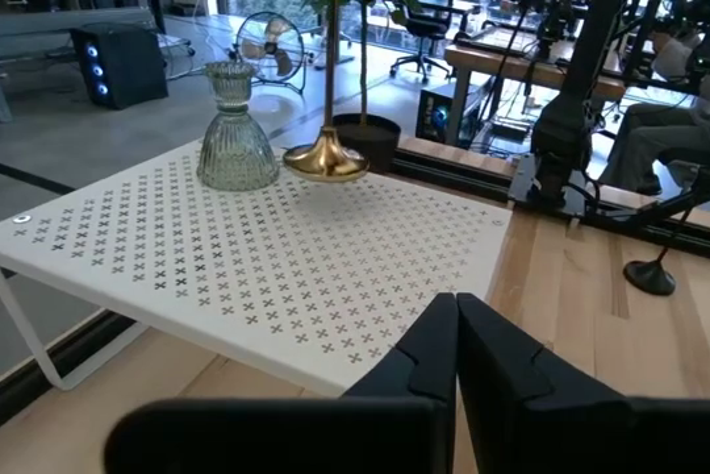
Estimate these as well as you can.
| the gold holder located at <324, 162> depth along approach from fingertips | 25.5 cm |
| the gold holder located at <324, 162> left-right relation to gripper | left |
